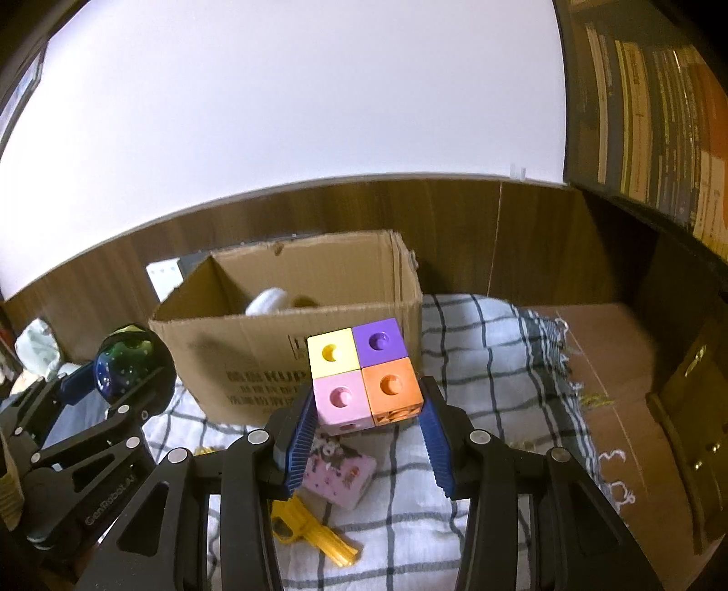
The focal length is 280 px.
So how far away from us is the flat cardboard sheet at (605, 359) in this picture? About 31.0 centimeters from the camera.
how far away is pixel (516, 228) from the camera in this shot 35.1 centimeters from the camera.
hey which is further back, pixel (181, 390) or the box at (255, 345) I think pixel (181, 390).
I'd like the distance from the camera to the yellow toy gun at (309, 532). Depth: 17.8 centimeters.
Could you check if the pink patterned case at (341, 473) is closer to the camera than 43 centimeters? Yes.
Is pixel (383, 431) more in the foreground than pixel (367, 512)? No.
